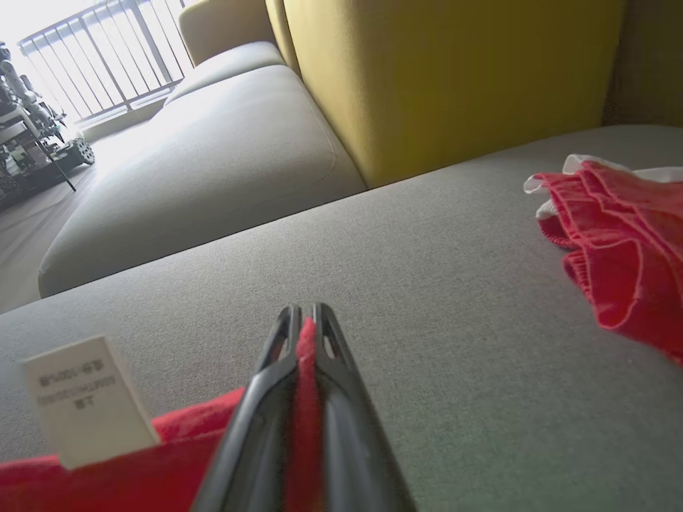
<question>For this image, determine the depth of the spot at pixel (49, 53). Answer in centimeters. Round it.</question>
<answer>around 301 cm</answer>
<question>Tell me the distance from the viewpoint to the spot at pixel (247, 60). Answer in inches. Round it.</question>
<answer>around 65 in</answer>
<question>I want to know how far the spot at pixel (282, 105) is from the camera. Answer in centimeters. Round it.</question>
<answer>around 82 cm</answer>
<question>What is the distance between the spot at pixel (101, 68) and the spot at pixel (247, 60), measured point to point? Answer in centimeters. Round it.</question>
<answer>around 255 cm</answer>
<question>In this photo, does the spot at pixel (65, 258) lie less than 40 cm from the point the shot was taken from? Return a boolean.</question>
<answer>false</answer>
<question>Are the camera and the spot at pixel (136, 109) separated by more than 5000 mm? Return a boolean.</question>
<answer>false</answer>
